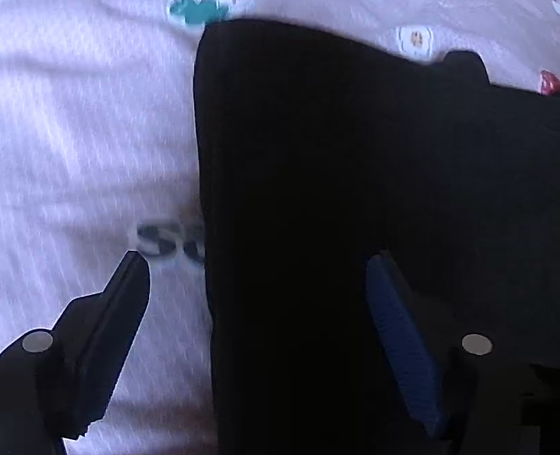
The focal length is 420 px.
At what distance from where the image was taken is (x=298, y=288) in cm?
14.3

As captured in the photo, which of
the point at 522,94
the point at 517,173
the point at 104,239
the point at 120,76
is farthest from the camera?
the point at 522,94

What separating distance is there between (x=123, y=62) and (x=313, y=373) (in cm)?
16.8

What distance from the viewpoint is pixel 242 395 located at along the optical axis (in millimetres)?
123

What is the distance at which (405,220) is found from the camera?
0.557 ft

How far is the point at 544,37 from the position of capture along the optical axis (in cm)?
35.5

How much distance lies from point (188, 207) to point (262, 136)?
41mm

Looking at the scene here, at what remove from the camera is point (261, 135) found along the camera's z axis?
0.539 ft

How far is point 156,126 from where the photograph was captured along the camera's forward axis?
18.0cm

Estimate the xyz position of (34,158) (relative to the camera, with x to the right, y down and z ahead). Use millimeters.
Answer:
(-105, -27, 157)

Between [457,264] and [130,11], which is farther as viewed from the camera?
[130,11]

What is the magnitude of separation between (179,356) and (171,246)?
0.139 feet

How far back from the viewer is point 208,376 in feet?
0.449

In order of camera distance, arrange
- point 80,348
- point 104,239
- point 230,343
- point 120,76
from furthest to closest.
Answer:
point 120,76 > point 104,239 > point 230,343 > point 80,348

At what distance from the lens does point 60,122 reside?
16.6cm

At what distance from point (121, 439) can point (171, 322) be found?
0.046 metres

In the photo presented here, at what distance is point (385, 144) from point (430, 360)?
12.4 cm

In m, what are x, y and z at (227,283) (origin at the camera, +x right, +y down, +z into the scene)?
(-0.017, 0.019, 0.138)

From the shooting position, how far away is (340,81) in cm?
18.7

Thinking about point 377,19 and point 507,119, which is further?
point 377,19

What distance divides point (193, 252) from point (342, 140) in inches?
3.05

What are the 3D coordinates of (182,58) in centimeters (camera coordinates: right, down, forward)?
(-5.0, -8.6, 20.0)

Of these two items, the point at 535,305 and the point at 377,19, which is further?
the point at 377,19
